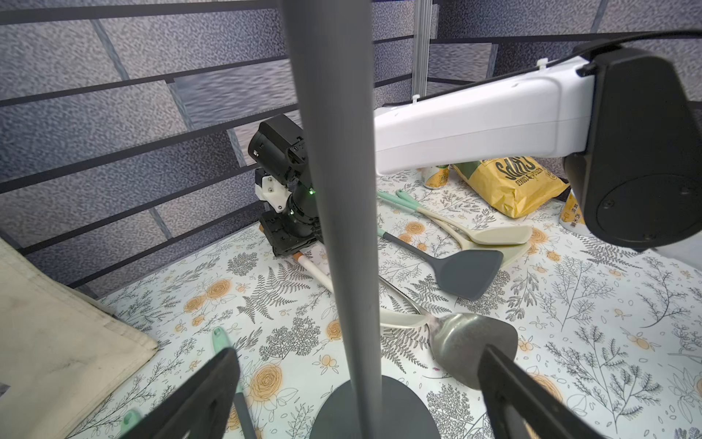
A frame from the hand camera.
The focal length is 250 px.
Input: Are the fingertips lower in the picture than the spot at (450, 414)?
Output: No.
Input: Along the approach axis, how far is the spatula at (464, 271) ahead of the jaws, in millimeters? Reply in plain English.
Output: Projected onto the approach axis, the distance from the fingertips to the spatula at (464, 271) comes to 247 mm.
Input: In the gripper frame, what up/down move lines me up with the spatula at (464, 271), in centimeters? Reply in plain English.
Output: In gripper coordinates, the vertical correction needed to align with the spatula at (464, 271) is 15.7 cm down.
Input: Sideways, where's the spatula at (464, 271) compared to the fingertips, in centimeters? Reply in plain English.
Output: Seen from the wrist camera, the spatula at (464, 271) is offset from the fingertips by 17.2 cm to the right.
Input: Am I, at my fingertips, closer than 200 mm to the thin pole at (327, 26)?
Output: yes
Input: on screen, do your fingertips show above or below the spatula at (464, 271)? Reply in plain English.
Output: In the image, the fingertips are below the spatula at (464, 271).
